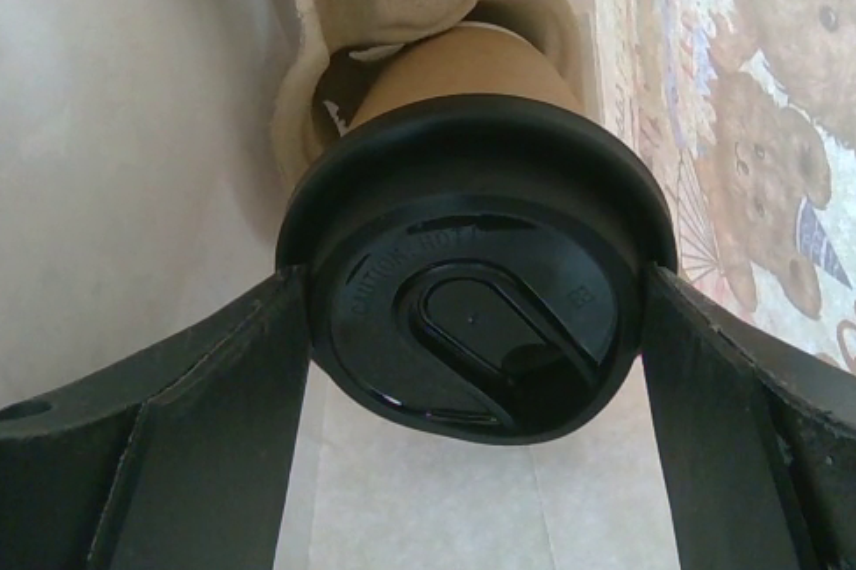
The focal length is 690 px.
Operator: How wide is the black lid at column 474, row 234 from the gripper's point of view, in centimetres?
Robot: about 7.7 cm
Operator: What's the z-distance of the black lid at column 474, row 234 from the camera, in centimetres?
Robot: about 13.1 cm
